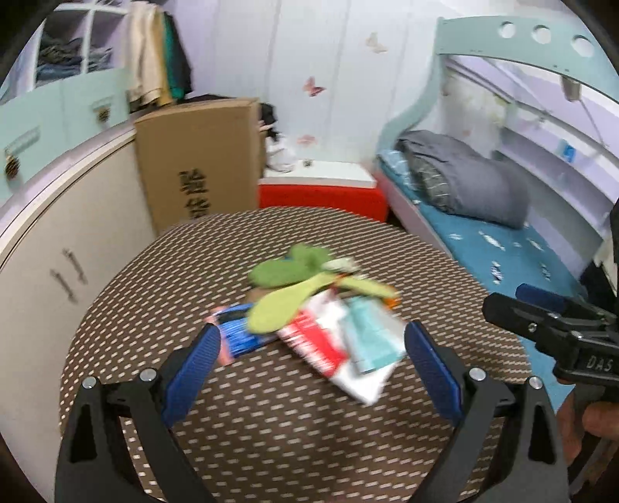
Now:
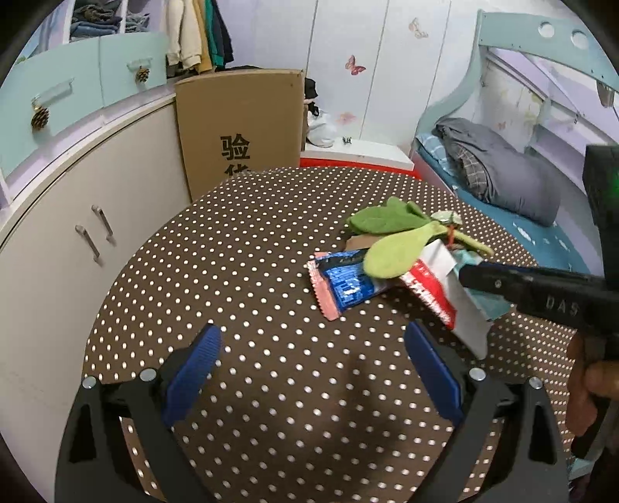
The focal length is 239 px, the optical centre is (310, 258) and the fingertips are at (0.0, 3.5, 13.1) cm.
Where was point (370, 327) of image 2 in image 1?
[257, 373]
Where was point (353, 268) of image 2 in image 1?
[245, 321]
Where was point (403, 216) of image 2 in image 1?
[298, 268]
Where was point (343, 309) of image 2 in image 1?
[233, 357]
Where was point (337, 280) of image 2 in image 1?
[228, 333]
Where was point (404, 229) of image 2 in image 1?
[296, 281]
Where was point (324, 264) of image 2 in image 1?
[222, 317]
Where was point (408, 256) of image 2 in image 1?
[290, 310]
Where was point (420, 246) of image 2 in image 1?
[301, 300]
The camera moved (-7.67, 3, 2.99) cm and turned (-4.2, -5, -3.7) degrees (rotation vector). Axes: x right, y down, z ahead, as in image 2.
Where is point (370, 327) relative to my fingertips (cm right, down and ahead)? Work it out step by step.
Same point in image 1: (257, 373)
Lens distortion: too large to triangulate
Depth ≈ 17.2 cm
Right of the camera ≈ 4.5 cm
Down from the camera ≈ 5.2 cm
Offset = (right, down, depth) − fingertips = (4.5, 5.2, 17.2) − (0.0, 3.5, 13.1) = (4.5, 1.7, 4.1) cm
Between the fingers? no
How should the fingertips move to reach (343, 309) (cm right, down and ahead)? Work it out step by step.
Same point in image 1: (233, 357)
Lens distortion: too large to triangulate
Depth ≈ 17.2 cm
Right of the camera = (x − centre x) × depth / focal length = (343 − 310) × 17.2 / 239 = 2.4 cm
Down from the camera = (y − centre y) × depth / focal length = (309 − 258) × 17.2 / 239 = 3.7 cm
Offset = (right, down, depth) − fingertips = (2.4, 3.7, 17.2) − (0.0, 3.5, 13.1) = (2.4, 0.2, 4.1) cm
Between the fingers? no
